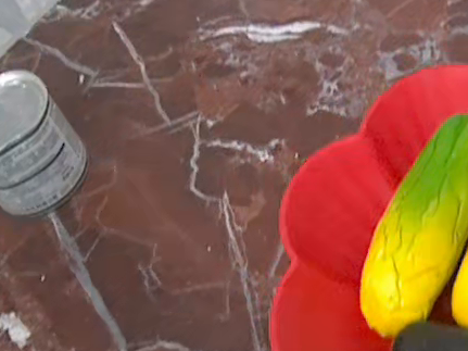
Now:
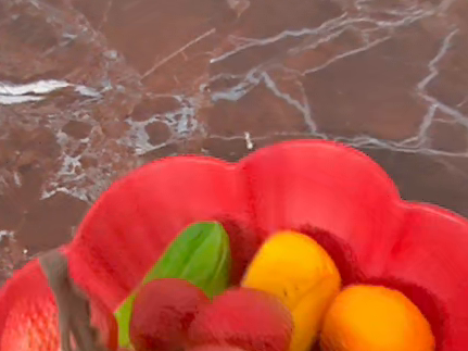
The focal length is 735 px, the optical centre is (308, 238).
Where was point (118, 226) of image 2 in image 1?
[392, 122]
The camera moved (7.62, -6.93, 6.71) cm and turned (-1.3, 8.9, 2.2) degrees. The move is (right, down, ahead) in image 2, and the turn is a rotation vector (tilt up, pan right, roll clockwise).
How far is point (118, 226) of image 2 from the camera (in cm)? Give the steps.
Match in image 1: (392, 122)
Lens distortion: small, but non-square pixels can throw off triangulation
Depth: about 37.4 cm
